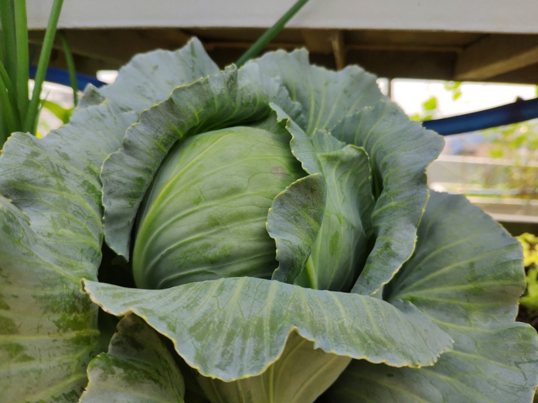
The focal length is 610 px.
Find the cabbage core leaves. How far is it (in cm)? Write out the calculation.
Location: (213, 208)
Edge pixels: (144, 288), (280, 131)
Size in the image = √((280 - 144)² + (288 - 131)²) = 208 px
True size ≈ 15.4 cm
Depth = focal length × true size / size in the image = 610 × 15.4 / 208 = 45.2 cm
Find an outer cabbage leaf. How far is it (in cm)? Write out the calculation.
Location: (267, 325)
Edge pixels: (94, 301), (449, 340)
Size in the image = √((449 - 94)² + (340 - 301)²) = 357 px
True size ≈ 22.6 cm
Depth = focal length × true size / size in the image = 610 × 22.6 / 357 = 38.6 cm
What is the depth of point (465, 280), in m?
0.490
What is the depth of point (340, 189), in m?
0.481
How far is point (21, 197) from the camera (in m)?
0.426
